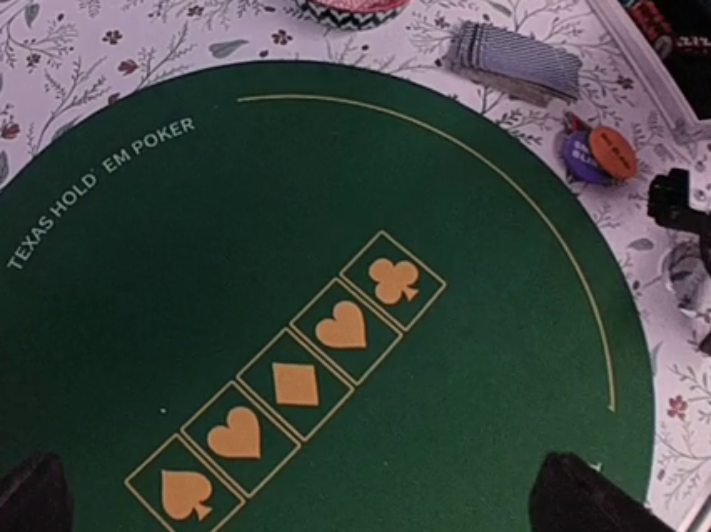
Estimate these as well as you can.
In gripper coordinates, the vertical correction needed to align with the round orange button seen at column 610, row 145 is 0.04 meters down.
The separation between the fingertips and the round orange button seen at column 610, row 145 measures 0.40 meters.
